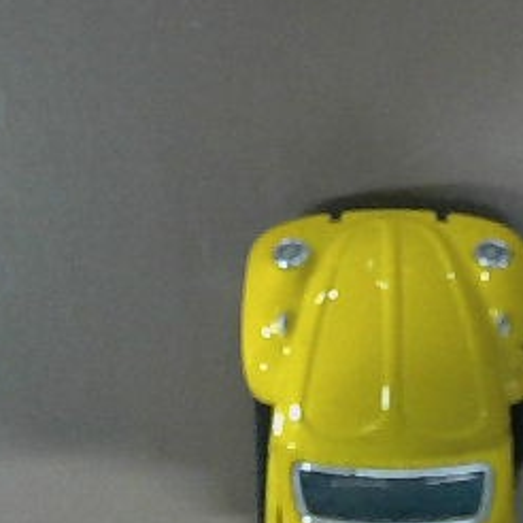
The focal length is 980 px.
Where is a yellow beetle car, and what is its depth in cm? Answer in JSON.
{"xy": [390, 322], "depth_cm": 15.5}
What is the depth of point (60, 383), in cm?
18.4
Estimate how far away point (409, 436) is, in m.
0.151
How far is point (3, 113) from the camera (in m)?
0.172
